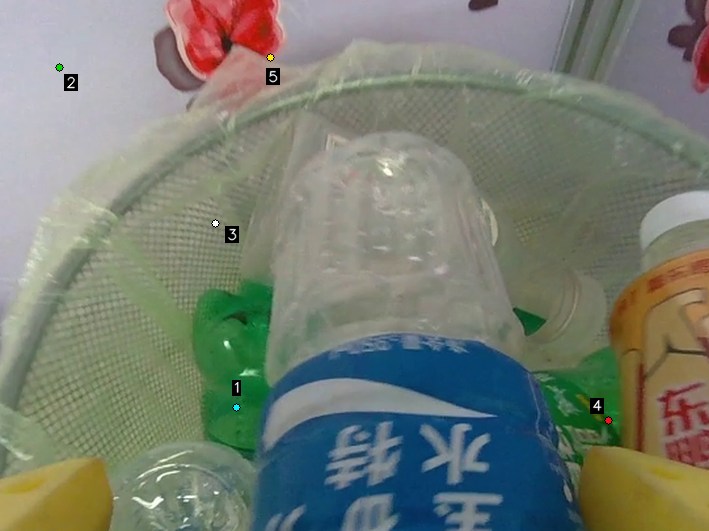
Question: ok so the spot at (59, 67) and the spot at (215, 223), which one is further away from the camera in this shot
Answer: The spot at (59, 67)

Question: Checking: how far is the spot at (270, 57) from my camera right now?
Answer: 14.1 in

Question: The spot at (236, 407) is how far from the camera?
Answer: 9.5 in

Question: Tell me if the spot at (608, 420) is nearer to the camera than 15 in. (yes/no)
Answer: Yes

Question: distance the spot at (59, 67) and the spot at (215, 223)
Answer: 7.4 in

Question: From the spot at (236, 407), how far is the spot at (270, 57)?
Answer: 9.6 in

